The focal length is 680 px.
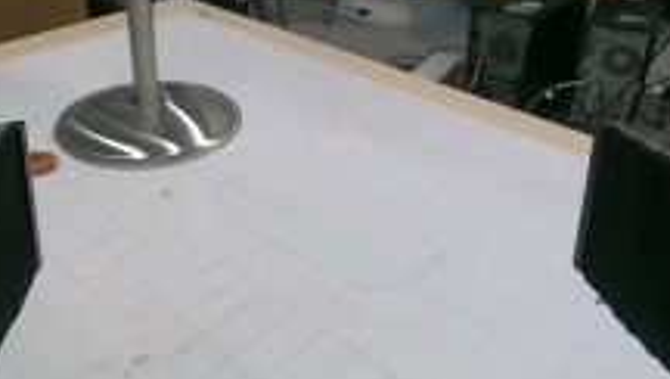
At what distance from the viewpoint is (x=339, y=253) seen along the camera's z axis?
1.314 feet

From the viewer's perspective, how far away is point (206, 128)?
20.08 inches

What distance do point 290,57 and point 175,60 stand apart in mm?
112

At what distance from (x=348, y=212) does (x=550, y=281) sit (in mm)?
121

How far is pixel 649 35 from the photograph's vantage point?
1.680 m

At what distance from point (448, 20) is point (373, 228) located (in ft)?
8.284

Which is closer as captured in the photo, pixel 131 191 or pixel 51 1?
pixel 131 191

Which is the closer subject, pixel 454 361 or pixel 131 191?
pixel 454 361

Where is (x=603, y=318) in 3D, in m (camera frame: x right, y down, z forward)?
(0.134, 0.064, 0.372)

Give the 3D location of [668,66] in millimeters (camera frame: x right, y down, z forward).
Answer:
(1083, -411, 2365)

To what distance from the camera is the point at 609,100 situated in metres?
1.765

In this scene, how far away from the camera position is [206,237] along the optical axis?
0.405 metres

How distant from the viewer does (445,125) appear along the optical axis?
1.786 feet

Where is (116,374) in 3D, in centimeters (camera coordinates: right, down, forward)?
(-10.3, 8.6, 31.3)

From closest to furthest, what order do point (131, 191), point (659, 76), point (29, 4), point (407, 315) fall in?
point (407, 315), point (131, 191), point (29, 4), point (659, 76)

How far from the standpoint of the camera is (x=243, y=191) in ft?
1.470

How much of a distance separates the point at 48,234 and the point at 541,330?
0.920ft

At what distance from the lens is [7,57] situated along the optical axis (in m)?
0.625

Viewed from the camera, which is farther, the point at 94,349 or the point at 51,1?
the point at 51,1

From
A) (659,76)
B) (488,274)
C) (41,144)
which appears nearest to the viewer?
(488,274)

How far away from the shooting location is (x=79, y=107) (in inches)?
20.86

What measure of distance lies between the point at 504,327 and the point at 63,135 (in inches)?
13.24

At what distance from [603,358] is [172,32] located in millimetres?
523
